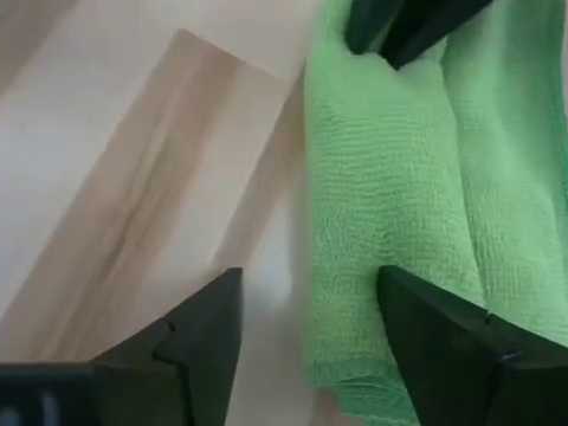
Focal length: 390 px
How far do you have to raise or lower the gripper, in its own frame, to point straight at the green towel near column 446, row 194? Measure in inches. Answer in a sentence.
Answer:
In the gripper's own frame, the vertical correction needed to align with the green towel near column 446, row 194 is 0.8 inches up.
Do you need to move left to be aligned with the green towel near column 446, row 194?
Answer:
No
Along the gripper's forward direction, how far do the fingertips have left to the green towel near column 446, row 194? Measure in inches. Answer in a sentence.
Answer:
The axial distance from the jaws to the green towel near column 446, row 194 is 0.7 inches.
